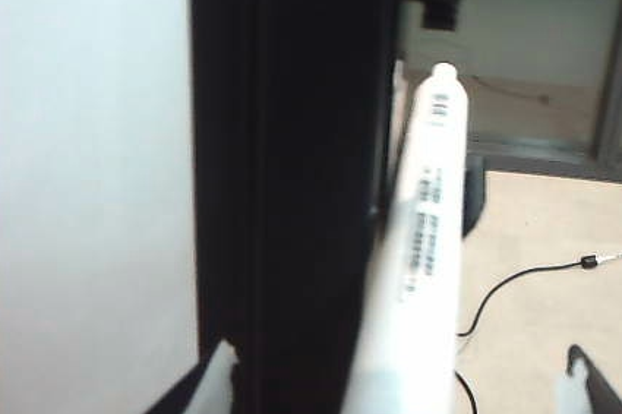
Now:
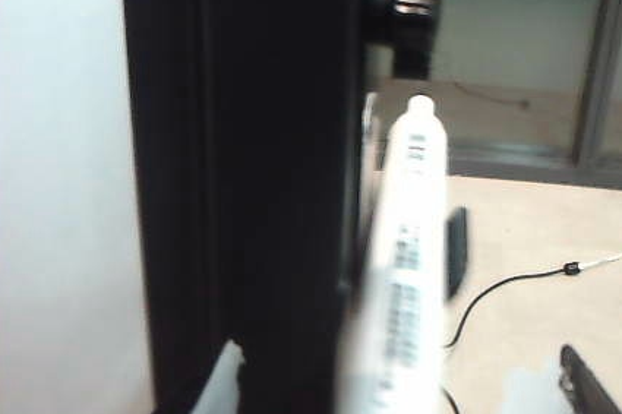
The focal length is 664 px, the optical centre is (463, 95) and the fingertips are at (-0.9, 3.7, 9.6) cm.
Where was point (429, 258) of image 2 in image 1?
[449, 194]
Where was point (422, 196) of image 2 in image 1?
[444, 144]
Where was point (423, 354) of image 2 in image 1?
[441, 268]
